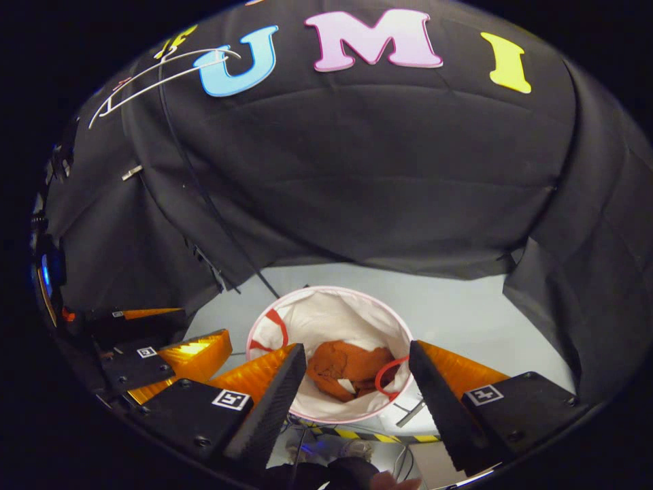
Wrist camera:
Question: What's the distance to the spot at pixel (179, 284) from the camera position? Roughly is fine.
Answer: About 97 cm.

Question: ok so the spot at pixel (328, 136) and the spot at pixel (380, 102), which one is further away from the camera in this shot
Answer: The spot at pixel (328, 136).

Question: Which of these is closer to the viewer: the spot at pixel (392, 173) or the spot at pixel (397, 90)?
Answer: the spot at pixel (397, 90)

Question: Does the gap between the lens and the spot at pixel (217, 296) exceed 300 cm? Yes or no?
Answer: No

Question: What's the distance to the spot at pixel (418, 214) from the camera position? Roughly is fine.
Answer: About 76 cm from the camera.

